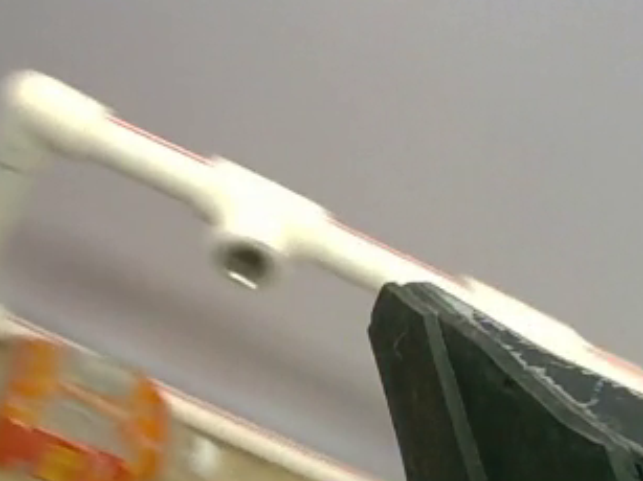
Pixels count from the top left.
Query: depth of the spot at pixel (103, 279)
Report lengths in centimeters. Use a full sentence.
Result: The spot at pixel (103, 279) is at a depth of 77.5 cm.
Query: depth of the spot at pixel (216, 467)
Report lengths in centimeters. Use a full sentence.
Result: The spot at pixel (216, 467) is at a depth of 82.5 cm.
Query: depth of the spot at pixel (53, 34)
Report lengths in centimeters. Use a full sentence.
Result: The spot at pixel (53, 34) is at a depth of 63.1 cm.
Query: depth of the spot at pixel (409, 47)
Report lengths in centimeters. Use a full sentence.
Result: The spot at pixel (409, 47) is at a depth of 63.1 cm.
